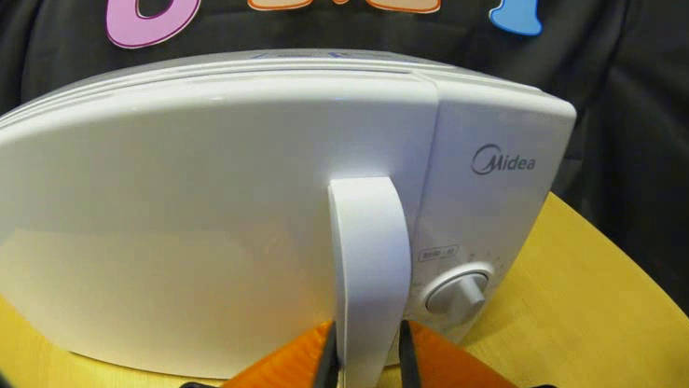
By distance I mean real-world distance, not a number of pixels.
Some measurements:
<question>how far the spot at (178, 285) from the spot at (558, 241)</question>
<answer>That's roughly 46.6 centimeters.</answer>
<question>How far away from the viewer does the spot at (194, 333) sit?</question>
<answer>The spot at (194, 333) sits about 13.0 centimeters away.</answer>
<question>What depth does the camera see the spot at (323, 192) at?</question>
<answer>Somewhere near 9.3 centimeters.</answer>
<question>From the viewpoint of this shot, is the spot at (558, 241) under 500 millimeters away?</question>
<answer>yes</answer>
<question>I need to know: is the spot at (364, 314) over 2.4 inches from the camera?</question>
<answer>yes</answer>
